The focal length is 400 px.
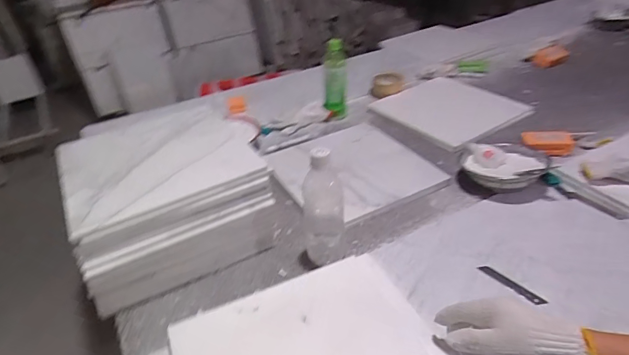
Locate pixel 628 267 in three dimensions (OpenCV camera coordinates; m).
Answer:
(0.485, 0.140, 0.630)

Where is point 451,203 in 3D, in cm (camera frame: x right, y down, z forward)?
(26.9, 5.1, 79.6)

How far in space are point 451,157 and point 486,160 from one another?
9.2 centimetres

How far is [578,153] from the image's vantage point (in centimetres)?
87.6

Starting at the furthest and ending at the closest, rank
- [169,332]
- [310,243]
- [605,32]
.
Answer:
[605,32] > [310,243] > [169,332]

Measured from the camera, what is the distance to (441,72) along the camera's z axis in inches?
49.78

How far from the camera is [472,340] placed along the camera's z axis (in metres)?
0.45

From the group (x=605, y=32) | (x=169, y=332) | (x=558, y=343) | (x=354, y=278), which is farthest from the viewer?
(x=605, y=32)

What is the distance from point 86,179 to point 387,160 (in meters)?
0.59

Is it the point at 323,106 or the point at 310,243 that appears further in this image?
the point at 323,106

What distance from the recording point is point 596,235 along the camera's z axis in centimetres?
68.5

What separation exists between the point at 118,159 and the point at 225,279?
0.28 meters

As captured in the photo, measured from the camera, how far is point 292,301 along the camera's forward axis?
22.66 inches

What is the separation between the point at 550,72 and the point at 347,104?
67.9 cm

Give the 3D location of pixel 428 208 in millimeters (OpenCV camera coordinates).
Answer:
(222, 60, 782)

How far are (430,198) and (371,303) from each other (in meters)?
0.30

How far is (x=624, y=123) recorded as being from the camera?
1038mm

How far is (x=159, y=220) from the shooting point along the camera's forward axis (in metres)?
0.60

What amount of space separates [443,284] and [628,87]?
96.0cm

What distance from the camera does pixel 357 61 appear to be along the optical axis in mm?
1477

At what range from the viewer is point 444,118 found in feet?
3.69

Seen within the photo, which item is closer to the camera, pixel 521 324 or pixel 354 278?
pixel 521 324

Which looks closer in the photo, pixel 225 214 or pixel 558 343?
pixel 558 343
